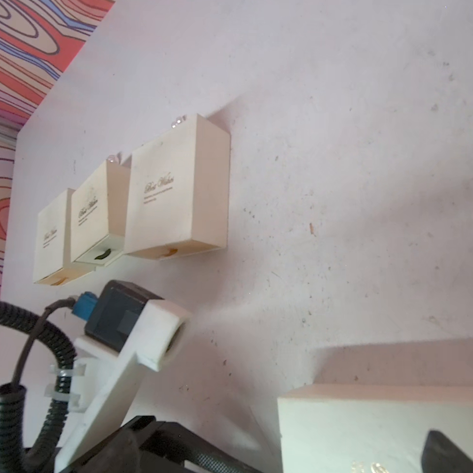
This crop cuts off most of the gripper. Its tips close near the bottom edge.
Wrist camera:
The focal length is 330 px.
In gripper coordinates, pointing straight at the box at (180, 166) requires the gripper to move up.
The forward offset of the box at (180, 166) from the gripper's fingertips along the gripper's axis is 19.6 cm.
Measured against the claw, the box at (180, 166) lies left.
